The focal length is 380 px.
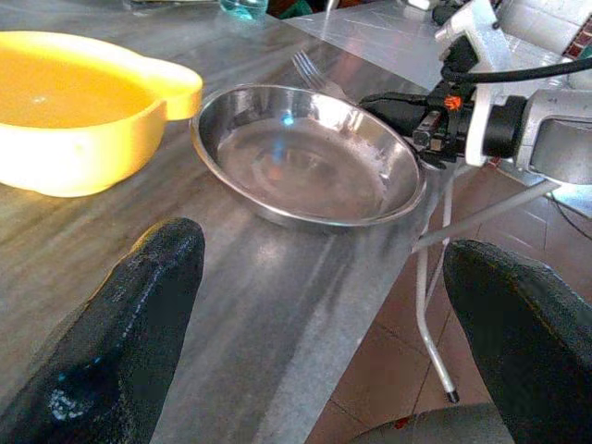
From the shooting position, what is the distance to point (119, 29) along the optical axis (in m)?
0.39

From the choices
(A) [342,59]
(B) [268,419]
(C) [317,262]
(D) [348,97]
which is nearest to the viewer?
(B) [268,419]

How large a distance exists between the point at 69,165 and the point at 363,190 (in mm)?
190

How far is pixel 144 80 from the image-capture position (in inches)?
9.21

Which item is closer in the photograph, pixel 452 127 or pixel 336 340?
pixel 336 340

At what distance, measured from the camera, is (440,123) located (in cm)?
28.7

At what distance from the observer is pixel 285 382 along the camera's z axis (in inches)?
6.48

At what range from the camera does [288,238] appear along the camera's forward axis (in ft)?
0.75

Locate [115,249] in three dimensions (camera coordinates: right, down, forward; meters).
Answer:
(-0.093, 0.016, 0.191)

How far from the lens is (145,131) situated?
191 millimetres

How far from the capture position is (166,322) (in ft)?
0.24

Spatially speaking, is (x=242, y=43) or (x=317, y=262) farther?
(x=242, y=43)

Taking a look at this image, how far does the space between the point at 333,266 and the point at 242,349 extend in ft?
0.25

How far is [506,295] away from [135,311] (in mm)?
71

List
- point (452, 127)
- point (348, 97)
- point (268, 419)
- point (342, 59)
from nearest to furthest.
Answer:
point (268, 419)
point (452, 127)
point (348, 97)
point (342, 59)

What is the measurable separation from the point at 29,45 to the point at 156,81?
70 mm

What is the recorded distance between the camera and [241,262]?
0.676ft

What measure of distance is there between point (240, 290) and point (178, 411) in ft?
0.21

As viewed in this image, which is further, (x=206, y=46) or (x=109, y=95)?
(x=206, y=46)

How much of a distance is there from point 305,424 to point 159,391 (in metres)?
0.10

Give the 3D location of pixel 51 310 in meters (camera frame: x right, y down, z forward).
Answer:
(-0.107, 0.040, 0.161)

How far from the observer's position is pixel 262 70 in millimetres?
410

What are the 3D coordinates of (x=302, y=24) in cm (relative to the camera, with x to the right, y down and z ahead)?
(0.7, -31.3, 60.0)
